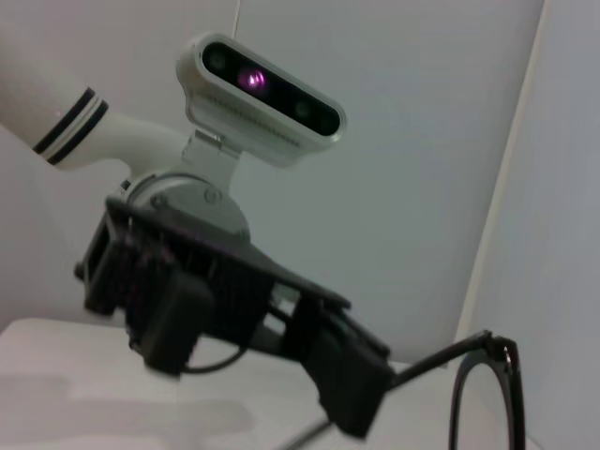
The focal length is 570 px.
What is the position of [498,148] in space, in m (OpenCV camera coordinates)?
(0.235, -0.096, 0.700)

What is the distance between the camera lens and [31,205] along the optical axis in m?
0.608

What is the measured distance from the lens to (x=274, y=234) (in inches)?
26.60

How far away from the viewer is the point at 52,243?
0.618 m

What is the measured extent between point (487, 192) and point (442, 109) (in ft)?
0.390

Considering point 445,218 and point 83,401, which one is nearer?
point 83,401

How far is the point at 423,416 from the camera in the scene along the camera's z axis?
567mm

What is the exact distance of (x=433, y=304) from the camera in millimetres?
711

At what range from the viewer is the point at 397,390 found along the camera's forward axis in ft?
2.000

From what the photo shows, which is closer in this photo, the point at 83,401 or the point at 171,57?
the point at 83,401

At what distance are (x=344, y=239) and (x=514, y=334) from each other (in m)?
0.217

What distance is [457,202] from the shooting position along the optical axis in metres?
0.701

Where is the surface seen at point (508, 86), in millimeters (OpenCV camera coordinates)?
(244, -169, 690)

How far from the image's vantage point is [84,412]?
43.8 cm

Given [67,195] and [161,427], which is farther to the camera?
[67,195]

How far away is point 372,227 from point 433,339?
16.4 centimetres

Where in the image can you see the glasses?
(441, 357)

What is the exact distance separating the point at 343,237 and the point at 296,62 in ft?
0.695
